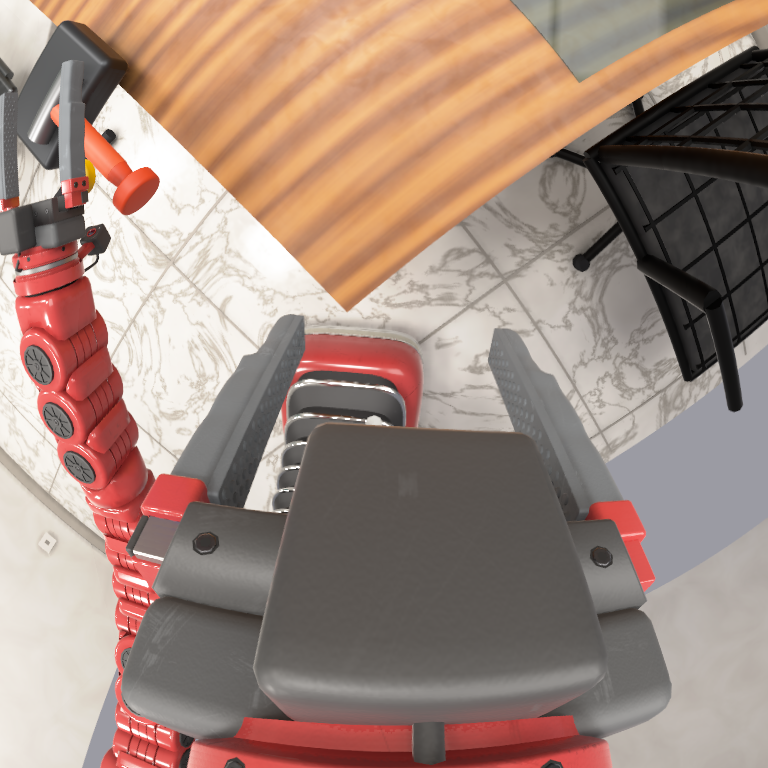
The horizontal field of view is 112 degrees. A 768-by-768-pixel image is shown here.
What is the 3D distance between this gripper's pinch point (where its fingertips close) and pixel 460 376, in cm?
122.9

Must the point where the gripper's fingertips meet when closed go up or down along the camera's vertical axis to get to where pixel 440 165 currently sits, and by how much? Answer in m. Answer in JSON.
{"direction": "up", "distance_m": 0.209}

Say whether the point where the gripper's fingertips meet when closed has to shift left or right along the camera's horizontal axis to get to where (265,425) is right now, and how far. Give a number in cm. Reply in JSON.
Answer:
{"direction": "left", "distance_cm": 4.2}

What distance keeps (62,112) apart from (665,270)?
2.703 ft

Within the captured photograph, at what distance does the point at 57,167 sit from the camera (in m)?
0.31

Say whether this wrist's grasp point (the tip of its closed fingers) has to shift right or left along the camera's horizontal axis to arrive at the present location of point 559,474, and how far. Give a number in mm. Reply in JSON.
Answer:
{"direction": "right", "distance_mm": 39}

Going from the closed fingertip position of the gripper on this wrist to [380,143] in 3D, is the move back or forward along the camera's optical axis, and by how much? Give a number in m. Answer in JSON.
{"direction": "forward", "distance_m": 0.188}

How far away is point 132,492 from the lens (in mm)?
348

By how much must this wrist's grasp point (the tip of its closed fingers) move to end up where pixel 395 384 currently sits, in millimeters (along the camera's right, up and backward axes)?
(27, -21, -952)

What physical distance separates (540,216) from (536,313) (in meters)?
0.33

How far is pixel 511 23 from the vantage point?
0.884 ft

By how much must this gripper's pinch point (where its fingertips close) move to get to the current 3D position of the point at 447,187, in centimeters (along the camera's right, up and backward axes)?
(6.1, 18.8, -20.9)

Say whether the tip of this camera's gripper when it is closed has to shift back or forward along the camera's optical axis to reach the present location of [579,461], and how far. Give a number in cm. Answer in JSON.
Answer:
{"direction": "back", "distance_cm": 7.6}

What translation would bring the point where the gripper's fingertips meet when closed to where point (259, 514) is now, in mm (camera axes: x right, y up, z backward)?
(-28, -42, 105)

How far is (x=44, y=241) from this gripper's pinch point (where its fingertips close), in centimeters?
28.8

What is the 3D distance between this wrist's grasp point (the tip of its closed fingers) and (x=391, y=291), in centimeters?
108.7

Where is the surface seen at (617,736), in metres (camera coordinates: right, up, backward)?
(1.625, -2.454, -1.579)

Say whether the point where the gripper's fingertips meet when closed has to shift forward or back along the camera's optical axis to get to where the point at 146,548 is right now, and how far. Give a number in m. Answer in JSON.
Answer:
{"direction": "back", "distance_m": 0.106}

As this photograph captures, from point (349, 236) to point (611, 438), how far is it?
1.53 m

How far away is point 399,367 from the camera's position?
1.11 meters
